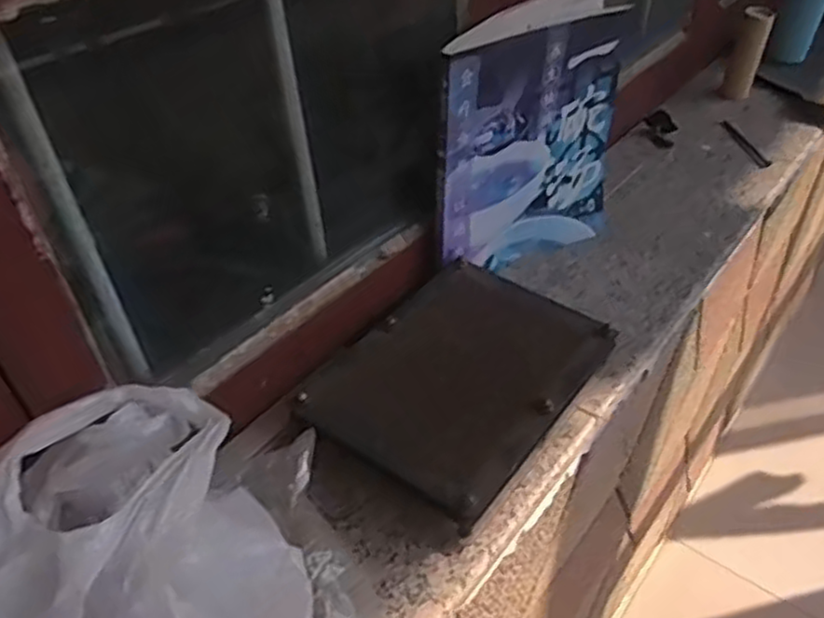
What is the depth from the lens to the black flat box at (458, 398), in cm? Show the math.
Opposite edges: (521, 285), (376, 467)
Actual span parallel to the image plane ≈ 16.3 cm
Span in pixels = √((521 - 376)² + (467 - 285)²) = 233 px
Focal length ≈ 730 px
Distance from the camera = focal length · actual span / span in pixels = 730 · 16.3 / 233 = 51.1 cm
